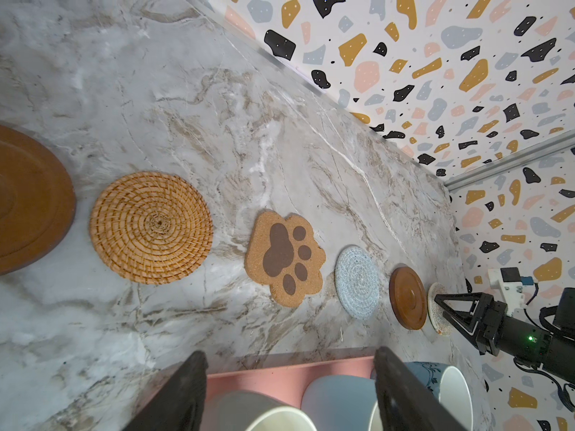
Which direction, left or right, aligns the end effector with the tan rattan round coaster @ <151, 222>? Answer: Left
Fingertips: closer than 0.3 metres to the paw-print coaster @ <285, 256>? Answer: Yes
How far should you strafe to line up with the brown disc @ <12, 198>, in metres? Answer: 0.206 metres left
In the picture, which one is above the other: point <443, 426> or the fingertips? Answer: The fingertips
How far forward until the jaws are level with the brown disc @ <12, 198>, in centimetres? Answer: Around 11.3 centimetres
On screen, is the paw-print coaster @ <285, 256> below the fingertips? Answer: No
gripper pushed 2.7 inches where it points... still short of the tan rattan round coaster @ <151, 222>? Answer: Yes
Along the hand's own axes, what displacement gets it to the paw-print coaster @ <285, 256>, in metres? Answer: 0.002 metres left / 0.087 metres down / 0.206 metres forward
